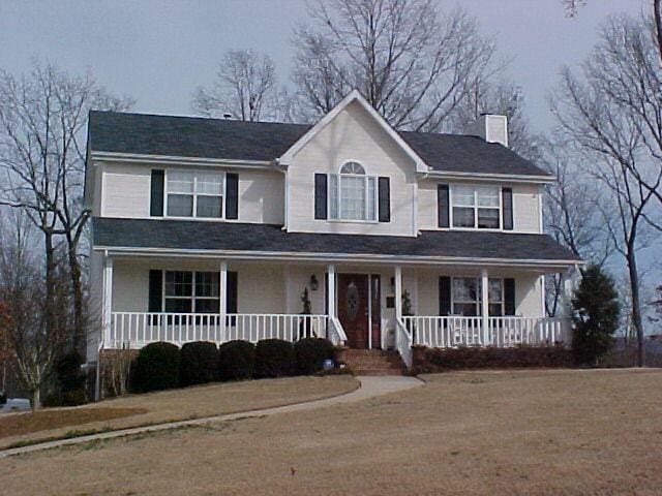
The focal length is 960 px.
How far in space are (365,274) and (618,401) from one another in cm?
1344

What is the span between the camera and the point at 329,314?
26.8 metres

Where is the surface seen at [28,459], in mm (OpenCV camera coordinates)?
(-4525, 3163, 14367)

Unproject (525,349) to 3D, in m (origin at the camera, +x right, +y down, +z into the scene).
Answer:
(5.58, 2.91, 27.48)

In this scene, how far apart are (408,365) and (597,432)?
13911 millimetres

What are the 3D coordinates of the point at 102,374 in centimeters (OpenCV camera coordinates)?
(-588, 327, 2478)

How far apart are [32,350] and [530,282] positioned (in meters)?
15.5

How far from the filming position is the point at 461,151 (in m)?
32.3

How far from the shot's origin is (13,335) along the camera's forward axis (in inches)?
1156

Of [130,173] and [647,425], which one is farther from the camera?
[130,173]

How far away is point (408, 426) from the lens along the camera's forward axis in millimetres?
14641

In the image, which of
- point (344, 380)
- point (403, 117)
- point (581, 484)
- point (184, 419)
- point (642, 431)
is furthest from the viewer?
point (403, 117)

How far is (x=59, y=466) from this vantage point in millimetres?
13188

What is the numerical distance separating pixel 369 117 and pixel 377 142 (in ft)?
2.58

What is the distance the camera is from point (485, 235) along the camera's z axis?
98.9 ft

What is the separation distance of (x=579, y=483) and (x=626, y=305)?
5223 centimetres

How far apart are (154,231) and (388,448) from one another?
51.6 feet

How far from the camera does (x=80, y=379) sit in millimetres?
27703

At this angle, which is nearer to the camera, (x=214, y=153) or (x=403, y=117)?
(x=214, y=153)

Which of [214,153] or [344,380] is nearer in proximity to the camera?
[344,380]

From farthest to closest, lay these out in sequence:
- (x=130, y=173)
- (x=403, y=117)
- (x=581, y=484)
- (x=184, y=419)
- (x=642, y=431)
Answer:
(x=403, y=117)
(x=130, y=173)
(x=184, y=419)
(x=642, y=431)
(x=581, y=484)

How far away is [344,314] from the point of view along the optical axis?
28391 millimetres

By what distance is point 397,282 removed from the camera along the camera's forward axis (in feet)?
90.8
